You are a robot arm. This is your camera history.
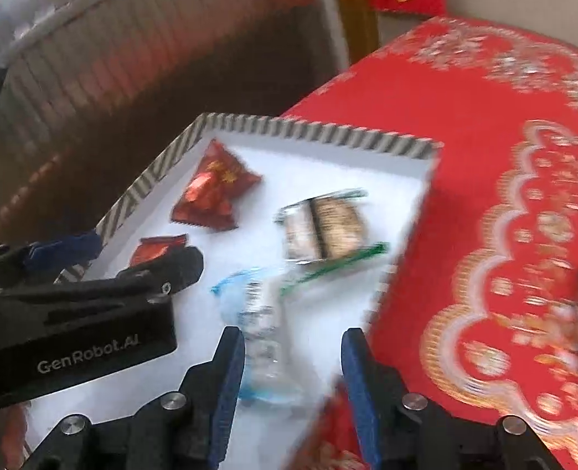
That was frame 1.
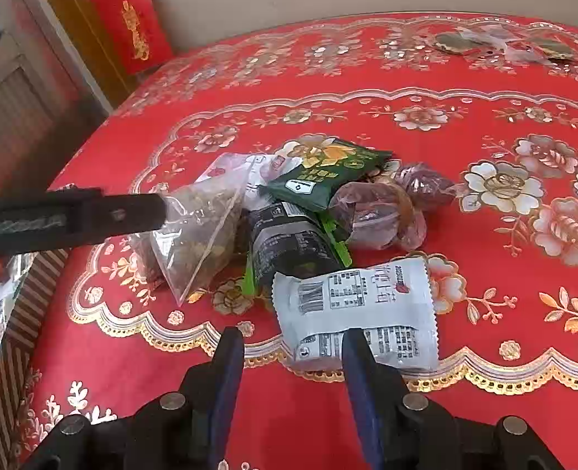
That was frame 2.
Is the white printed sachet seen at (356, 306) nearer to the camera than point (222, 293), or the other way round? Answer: The white printed sachet seen at (356, 306).
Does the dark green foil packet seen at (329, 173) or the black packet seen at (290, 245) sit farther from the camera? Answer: The dark green foil packet.
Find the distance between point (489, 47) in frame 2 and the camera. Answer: 326 millimetres.
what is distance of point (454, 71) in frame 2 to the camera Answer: 316 millimetres.
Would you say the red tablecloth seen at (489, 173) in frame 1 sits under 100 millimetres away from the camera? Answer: No.
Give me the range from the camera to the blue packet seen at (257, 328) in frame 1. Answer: 174 millimetres.
